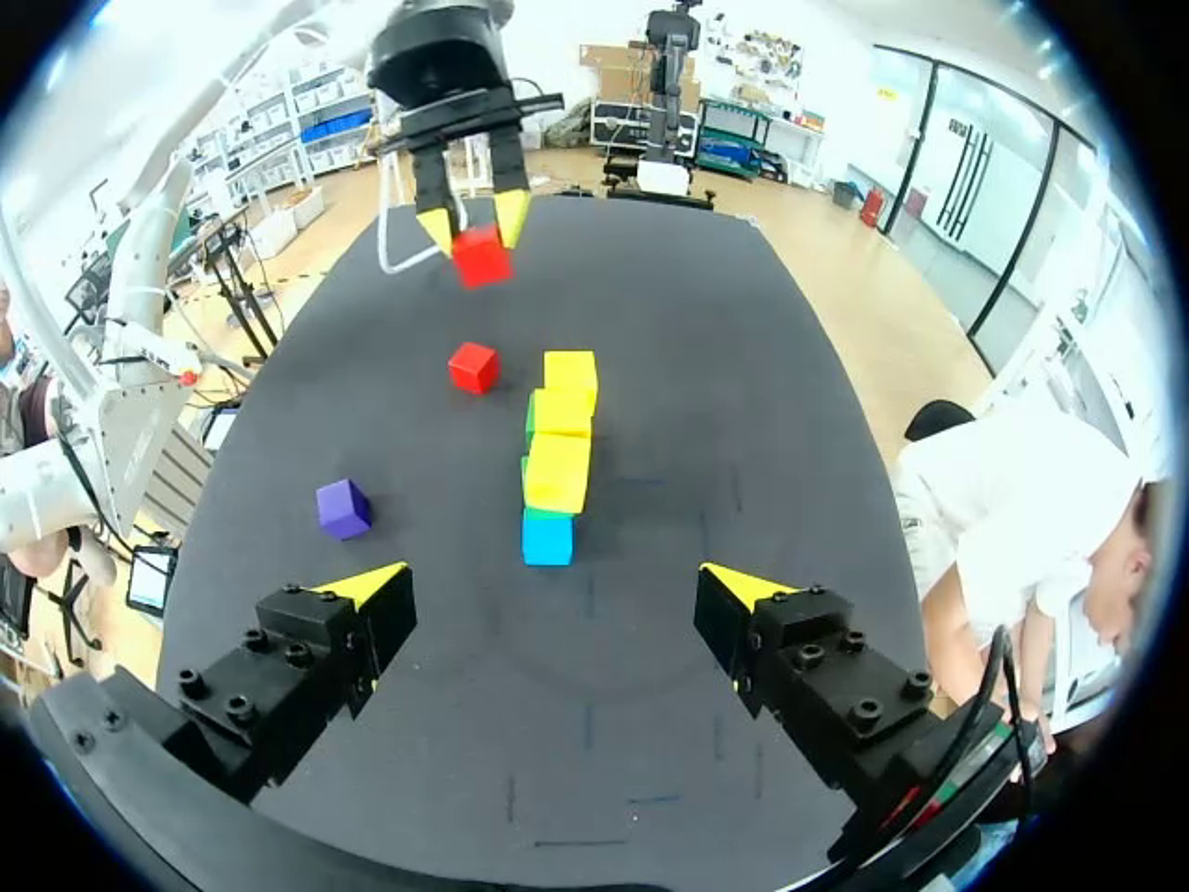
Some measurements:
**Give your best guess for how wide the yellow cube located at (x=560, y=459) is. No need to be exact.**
About 3 cm.

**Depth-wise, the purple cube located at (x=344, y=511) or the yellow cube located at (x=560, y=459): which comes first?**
The yellow cube.

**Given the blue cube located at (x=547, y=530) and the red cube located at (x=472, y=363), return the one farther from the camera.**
The red cube.

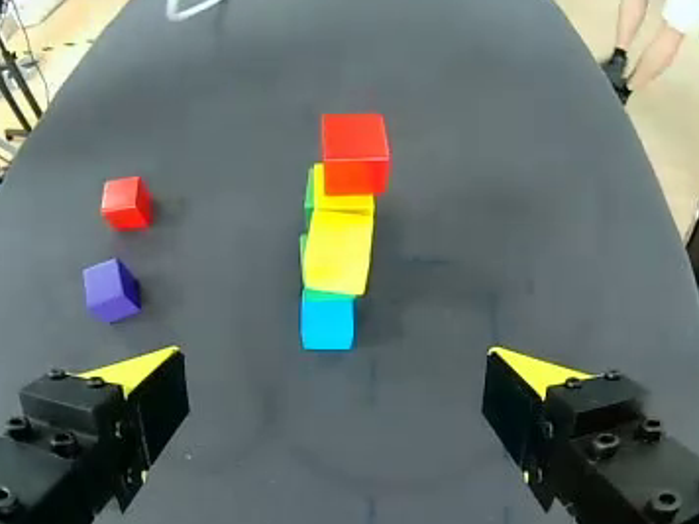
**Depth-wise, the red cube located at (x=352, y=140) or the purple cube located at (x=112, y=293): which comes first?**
The red cube.

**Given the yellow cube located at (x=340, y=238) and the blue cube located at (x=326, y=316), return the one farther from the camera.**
The blue cube.

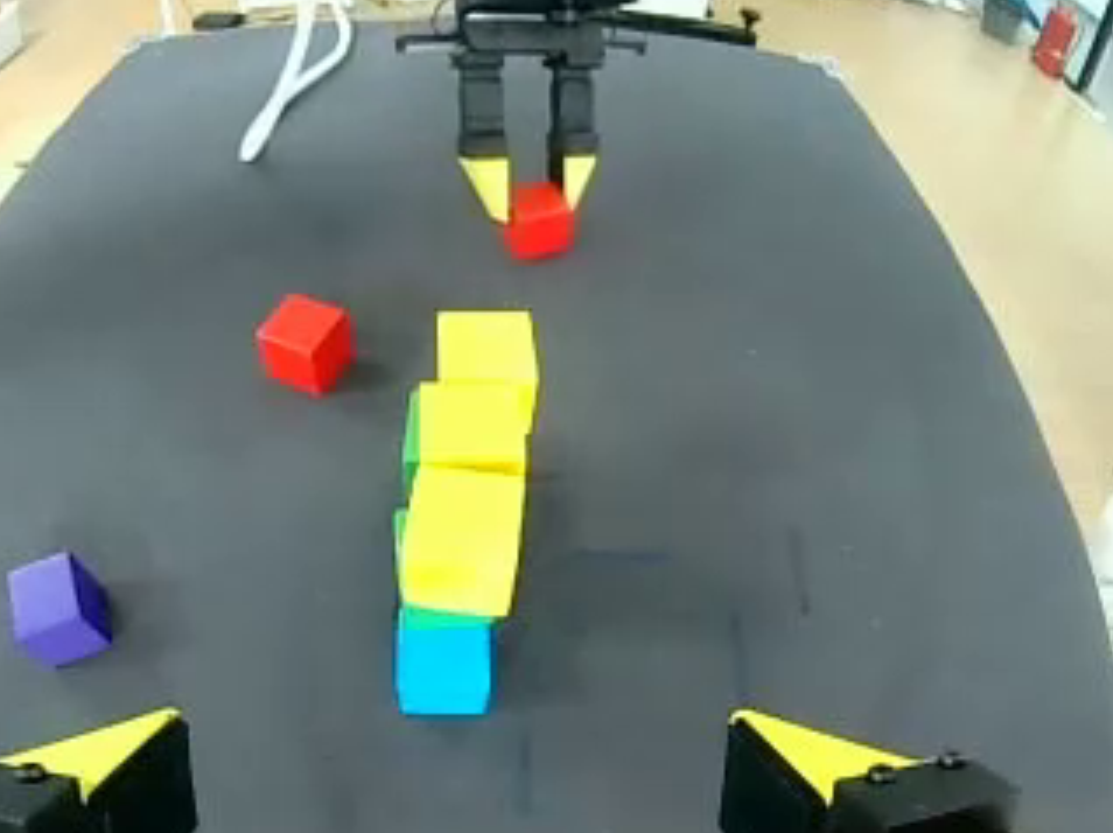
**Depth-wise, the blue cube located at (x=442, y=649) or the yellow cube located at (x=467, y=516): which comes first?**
The yellow cube.

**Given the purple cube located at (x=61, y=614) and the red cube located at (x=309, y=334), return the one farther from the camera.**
The red cube.

